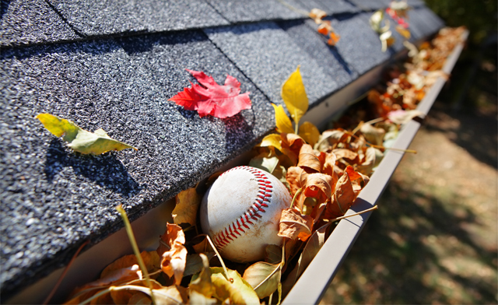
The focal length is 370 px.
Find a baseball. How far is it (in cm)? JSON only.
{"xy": [244, 212], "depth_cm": 28.6}
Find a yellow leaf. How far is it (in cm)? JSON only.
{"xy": [81, 136], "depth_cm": 24.6}
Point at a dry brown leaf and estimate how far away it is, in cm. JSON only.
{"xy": [173, 252], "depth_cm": 26.0}
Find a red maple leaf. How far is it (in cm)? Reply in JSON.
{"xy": [213, 96], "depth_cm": 33.9}
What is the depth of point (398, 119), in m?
0.486
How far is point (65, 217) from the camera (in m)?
0.225
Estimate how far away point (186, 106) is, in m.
0.320
